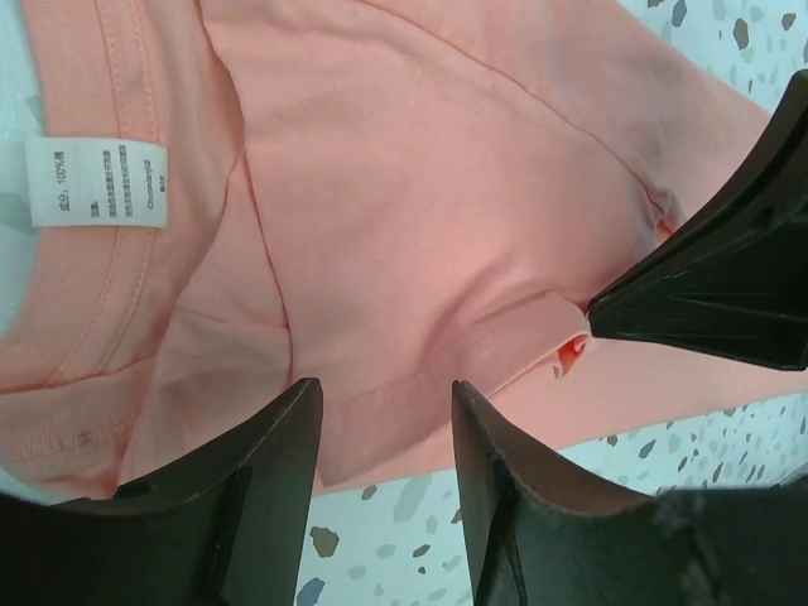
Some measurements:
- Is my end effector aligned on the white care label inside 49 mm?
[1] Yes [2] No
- [2] No
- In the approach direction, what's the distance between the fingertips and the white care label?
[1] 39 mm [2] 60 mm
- [1] 39 mm
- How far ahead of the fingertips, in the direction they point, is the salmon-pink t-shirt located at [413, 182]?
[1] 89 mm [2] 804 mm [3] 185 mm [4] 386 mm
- [1] 89 mm
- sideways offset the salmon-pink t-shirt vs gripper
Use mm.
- right by 9 mm
